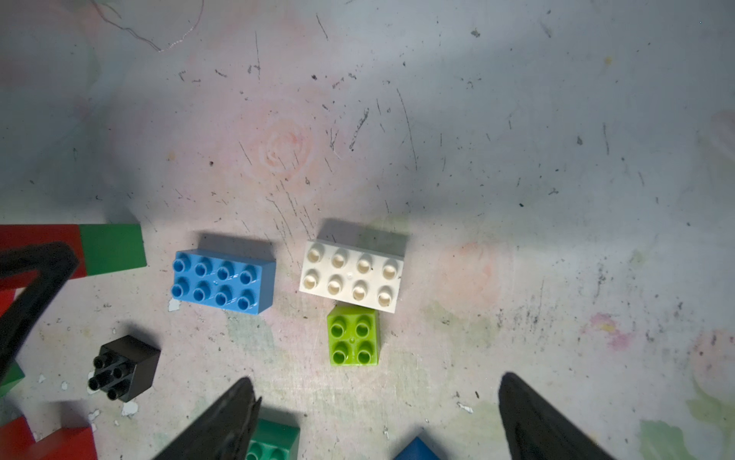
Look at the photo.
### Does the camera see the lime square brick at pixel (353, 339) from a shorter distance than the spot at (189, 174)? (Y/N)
Y.

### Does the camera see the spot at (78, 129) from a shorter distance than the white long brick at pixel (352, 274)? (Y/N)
N.

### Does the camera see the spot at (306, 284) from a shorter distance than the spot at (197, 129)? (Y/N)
Y.

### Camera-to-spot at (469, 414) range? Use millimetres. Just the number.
179

